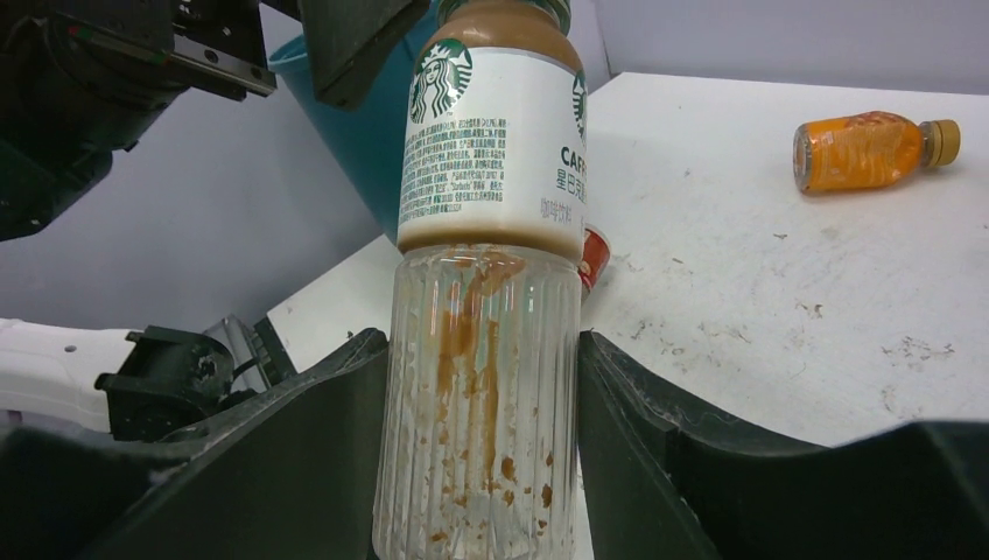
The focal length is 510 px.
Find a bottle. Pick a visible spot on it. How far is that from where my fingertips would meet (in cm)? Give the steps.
Where the fingertips would meet: at (480, 341), depth ≈ 14.9 cm
Bottle: at (856, 152), depth ≈ 43.9 cm
Forward = object depth − fingertip depth = 43.9 − 14.9 = 29.0 cm
Right of the fingertips ≈ 32.4 cm
Down from the fingertips ≈ -13.0 cm
Total distance = √(forward² + right² + down²) = √(29.0² + 32.4² + (-13.0)²) = 45.4 cm
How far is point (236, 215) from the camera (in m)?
0.651
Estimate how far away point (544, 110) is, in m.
0.127
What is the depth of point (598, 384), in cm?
10.9
